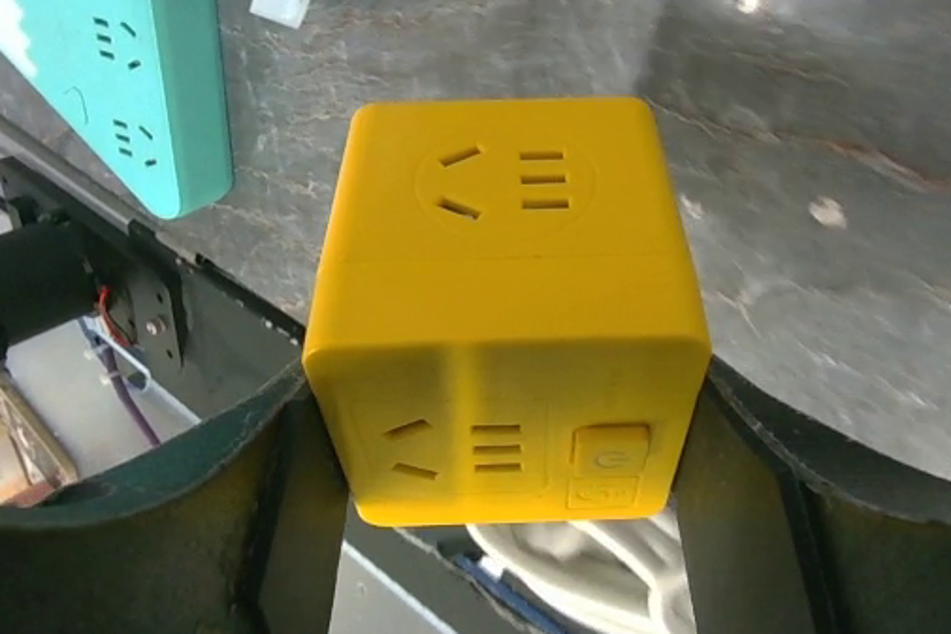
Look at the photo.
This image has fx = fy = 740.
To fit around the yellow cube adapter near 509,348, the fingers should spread 5.7 centimeters.
